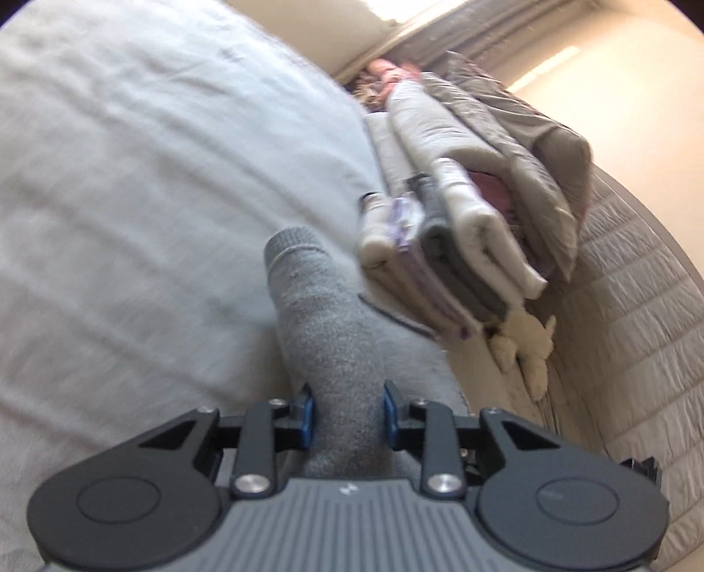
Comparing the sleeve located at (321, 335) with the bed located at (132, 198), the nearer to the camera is the sleeve.
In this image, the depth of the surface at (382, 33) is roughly 62.2 in.
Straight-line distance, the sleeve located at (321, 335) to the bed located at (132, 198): 6.5 in.
